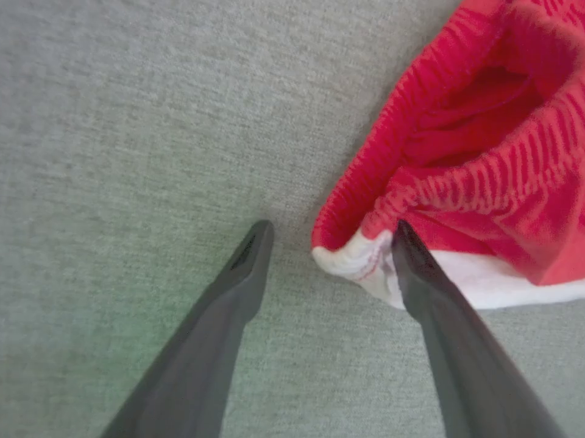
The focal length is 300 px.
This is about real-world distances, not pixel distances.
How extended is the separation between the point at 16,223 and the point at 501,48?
172 millimetres

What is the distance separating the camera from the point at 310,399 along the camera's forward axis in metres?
0.116

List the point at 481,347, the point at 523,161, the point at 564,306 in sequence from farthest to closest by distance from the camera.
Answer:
the point at 564,306 > the point at 523,161 > the point at 481,347

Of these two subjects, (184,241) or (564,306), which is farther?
(564,306)

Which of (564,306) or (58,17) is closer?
(58,17)

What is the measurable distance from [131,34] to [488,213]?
12.7 cm

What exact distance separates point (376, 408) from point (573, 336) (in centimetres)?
11.6

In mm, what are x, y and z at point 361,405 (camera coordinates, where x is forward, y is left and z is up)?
(122, -28, -77)

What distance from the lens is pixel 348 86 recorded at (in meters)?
0.100

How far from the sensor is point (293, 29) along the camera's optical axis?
0.311ft

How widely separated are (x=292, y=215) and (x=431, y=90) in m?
0.069

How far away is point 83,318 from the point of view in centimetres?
9.6

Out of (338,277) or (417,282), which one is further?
(338,277)

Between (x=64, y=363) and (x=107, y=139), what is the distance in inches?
2.80

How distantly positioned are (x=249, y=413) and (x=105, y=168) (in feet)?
0.321

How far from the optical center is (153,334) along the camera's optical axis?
101mm

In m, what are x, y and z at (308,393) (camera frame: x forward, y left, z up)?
(0.116, -0.006, -0.067)

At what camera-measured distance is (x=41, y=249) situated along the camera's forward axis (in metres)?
0.091

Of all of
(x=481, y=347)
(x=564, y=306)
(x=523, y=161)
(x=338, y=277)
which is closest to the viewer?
(x=481, y=347)

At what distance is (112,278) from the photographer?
3.76 inches

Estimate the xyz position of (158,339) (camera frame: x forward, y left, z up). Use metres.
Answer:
(0.101, 0.044, -0.039)

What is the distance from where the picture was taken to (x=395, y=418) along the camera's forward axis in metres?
0.126

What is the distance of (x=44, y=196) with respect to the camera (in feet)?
0.290
